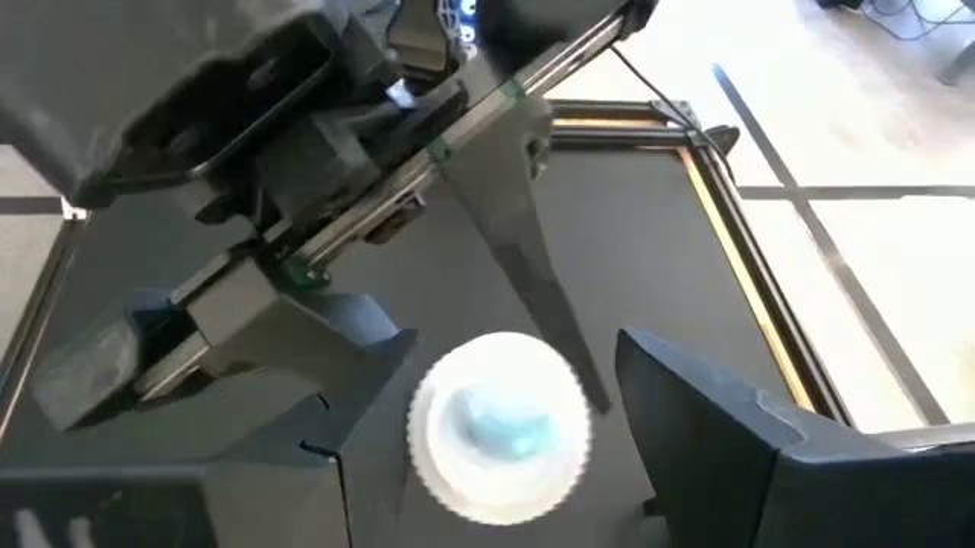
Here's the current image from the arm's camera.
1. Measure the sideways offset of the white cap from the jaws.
0.008 metres left.
